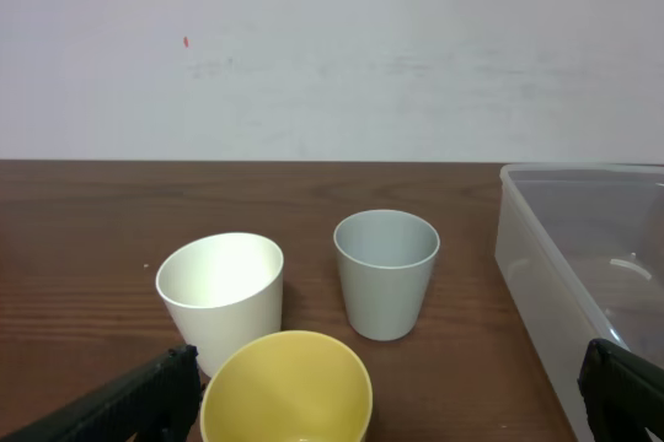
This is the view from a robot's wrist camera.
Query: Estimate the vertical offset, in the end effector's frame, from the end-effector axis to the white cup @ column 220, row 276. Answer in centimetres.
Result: The up/down offset of the white cup @ column 220, row 276 from the tool axis, in the gripper's frame, is 9.3 centimetres down.
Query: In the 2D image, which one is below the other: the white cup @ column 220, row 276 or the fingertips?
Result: In the 2D image, the fingertips are below the white cup @ column 220, row 276.
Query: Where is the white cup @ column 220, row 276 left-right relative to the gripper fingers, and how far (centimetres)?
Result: Roughly 11.9 centimetres left for the white cup @ column 220, row 276.
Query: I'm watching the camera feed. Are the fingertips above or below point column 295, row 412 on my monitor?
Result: In the frame, the fingertips are above point column 295, row 412.
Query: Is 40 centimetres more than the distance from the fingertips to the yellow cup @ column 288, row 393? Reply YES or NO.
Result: YES.
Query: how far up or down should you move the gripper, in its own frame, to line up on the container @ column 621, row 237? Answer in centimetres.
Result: The up/down move of the end effector in its own frame that lines it up with the container @ column 621, row 237 is 12.3 centimetres down.
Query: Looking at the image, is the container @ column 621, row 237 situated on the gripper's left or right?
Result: Right, as far as I can tell.
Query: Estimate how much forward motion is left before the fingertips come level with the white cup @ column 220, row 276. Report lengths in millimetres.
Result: The white cup @ column 220, row 276 is 174 millimetres ahead.
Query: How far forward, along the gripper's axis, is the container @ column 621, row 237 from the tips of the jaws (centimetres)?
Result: 29.3 centimetres ahead.
